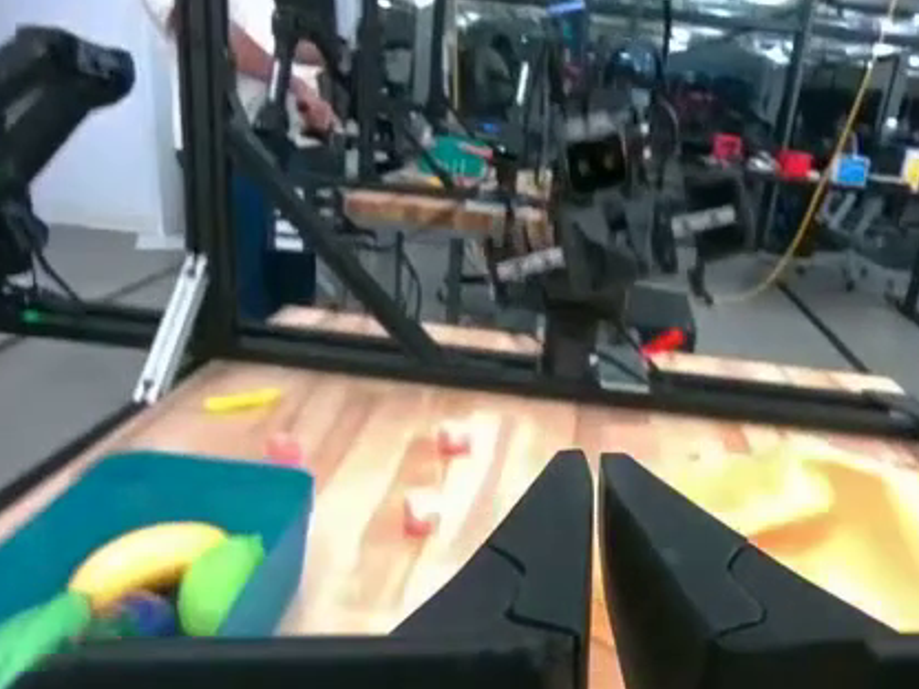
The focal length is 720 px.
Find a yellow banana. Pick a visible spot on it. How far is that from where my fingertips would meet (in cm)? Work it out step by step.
Where the fingertips would meet: at (611, 482), depth ~ 10.9 cm
Yellow banana: at (144, 559), depth ~ 38.4 cm
Ahead = object depth - fingertip depth = 38.4 - 10.9 = 27.5 cm
Right of the fingertips ~ -22.4 cm
Down from the fingertips ~ 8.9 cm
Total distance = sqrt(ahead**2 + right**2 + down**2) = sqrt(27.5**2 + (-22.4)**2 + 8.9**2) = 36.6 cm
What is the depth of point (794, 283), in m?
4.71
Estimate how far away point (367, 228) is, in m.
1.76
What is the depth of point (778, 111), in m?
4.26
